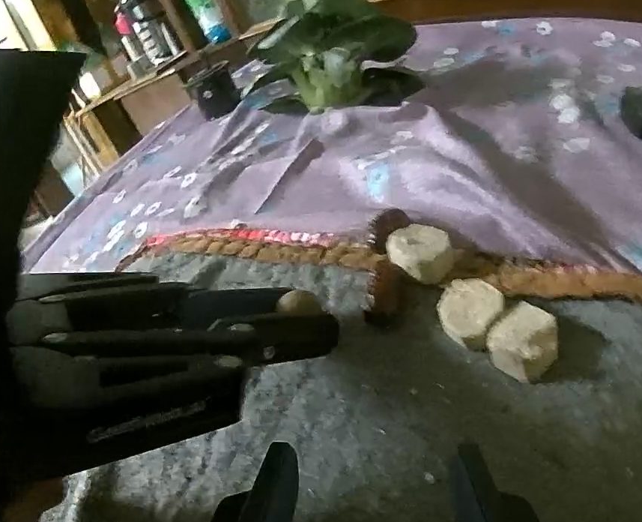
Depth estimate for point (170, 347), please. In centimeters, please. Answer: approximately 12.8 centimeters
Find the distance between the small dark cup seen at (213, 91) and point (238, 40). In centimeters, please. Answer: approximately 106.4 centimeters
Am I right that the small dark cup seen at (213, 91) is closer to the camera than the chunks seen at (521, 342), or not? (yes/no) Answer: no
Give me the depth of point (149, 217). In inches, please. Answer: approximately 16.0 inches
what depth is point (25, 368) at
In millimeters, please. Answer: approximately 95 millimeters
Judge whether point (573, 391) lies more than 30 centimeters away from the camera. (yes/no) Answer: no
